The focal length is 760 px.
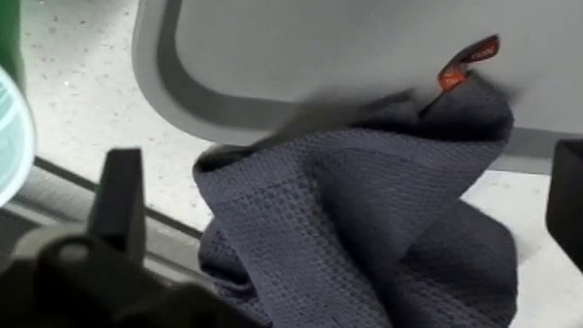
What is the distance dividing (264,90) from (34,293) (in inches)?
10.80

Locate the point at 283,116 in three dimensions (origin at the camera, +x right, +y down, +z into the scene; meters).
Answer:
(-0.005, -0.025, 0.392)

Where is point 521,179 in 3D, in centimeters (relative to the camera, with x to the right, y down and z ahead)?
(13.0, 0.8, 45.6)

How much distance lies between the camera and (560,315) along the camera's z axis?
562mm

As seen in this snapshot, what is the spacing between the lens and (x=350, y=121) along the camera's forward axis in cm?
40.3

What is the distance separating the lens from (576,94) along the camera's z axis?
0.413 metres

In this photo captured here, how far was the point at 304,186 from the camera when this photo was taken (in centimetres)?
37.3

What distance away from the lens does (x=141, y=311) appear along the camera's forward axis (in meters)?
0.095

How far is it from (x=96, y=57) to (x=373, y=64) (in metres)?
0.135

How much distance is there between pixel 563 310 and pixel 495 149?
0.208m

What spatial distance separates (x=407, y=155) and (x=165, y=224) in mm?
145

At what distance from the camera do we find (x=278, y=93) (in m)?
0.383

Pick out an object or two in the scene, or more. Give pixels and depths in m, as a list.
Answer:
- red tag (455, 73): 0.389 m

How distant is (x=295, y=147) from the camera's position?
380mm

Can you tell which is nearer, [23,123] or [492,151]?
[23,123]

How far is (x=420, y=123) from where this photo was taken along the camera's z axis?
406mm

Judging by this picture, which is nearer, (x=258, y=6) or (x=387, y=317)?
(x=258, y=6)

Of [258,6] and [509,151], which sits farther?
[509,151]
